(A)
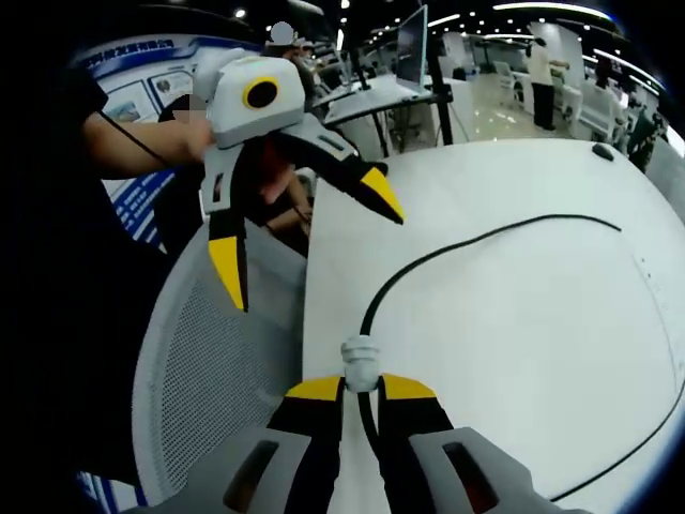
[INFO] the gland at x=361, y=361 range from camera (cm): 11.3
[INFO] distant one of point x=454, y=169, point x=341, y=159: point x=454, y=169
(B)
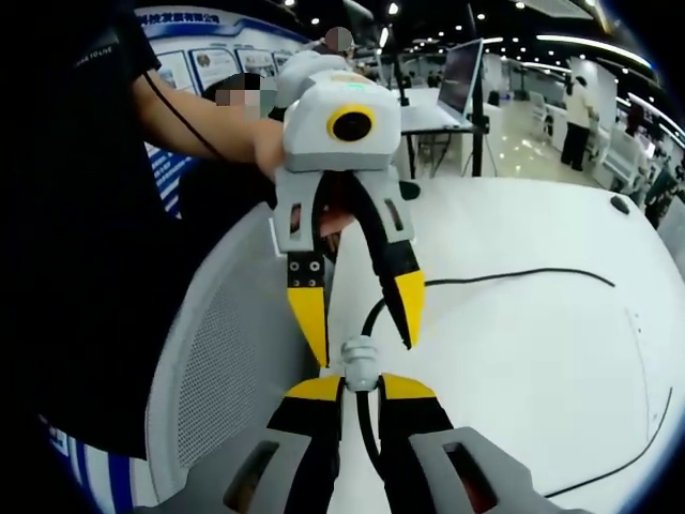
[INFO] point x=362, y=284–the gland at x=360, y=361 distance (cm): 24.0
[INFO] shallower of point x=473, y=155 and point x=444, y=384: point x=444, y=384
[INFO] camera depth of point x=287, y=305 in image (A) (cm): 31.3
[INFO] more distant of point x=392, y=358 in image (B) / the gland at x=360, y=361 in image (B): point x=392, y=358 in image (B)
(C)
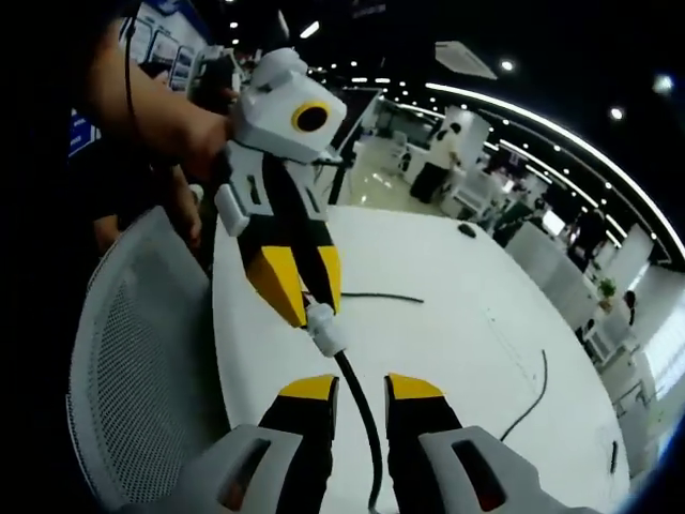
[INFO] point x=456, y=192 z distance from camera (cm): 281.6
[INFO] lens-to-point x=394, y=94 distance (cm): 487.7
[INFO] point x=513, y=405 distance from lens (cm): 30.7
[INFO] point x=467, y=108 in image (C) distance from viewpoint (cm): 428.0
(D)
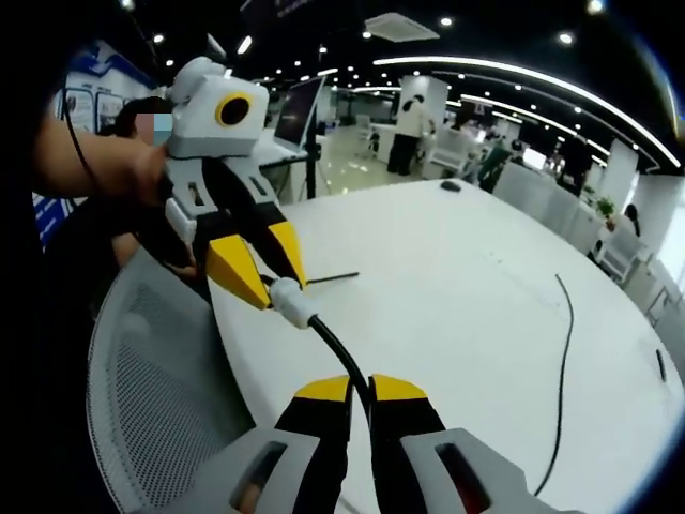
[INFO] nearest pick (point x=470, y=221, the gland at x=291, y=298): gland at x=291, y=298
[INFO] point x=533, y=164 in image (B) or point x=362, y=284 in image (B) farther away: point x=533, y=164 in image (B)
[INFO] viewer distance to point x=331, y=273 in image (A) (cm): 33.1
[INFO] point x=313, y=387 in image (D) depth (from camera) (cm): 8.5
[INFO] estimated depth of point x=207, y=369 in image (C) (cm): 23.0
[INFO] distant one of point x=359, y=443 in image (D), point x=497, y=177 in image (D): point x=497, y=177 in image (D)
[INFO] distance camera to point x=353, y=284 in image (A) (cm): 30.7
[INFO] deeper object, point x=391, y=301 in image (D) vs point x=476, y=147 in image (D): point x=476, y=147 in image (D)
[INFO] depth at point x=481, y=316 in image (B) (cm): 27.3
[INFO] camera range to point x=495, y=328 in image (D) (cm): 33.0
